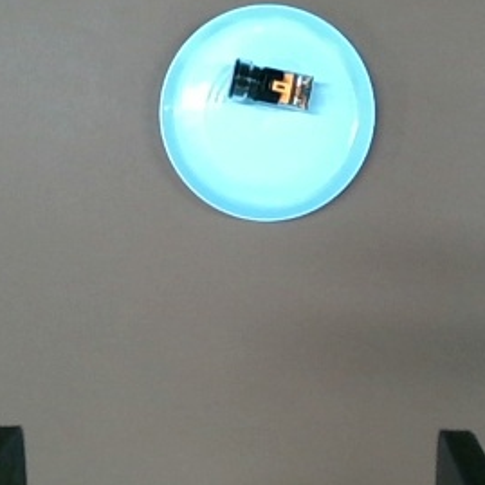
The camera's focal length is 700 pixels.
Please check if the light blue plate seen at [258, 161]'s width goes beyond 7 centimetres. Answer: Yes
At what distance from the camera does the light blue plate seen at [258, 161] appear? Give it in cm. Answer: I'd say 61.7 centimetres.
